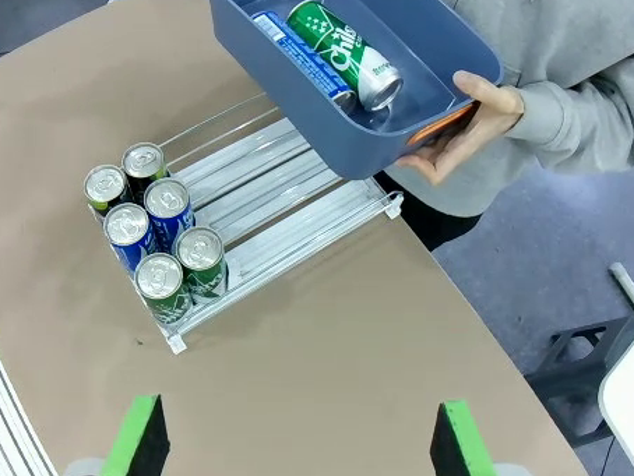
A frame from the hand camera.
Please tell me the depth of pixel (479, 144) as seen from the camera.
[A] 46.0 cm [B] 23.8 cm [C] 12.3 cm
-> A
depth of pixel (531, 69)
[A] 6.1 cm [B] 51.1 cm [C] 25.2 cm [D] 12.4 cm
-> B
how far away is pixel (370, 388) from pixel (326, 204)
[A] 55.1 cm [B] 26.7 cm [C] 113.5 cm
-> B
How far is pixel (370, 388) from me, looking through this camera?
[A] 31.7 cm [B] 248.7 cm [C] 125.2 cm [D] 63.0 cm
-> D
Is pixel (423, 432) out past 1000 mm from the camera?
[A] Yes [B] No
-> B
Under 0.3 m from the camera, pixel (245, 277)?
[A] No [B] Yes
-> A
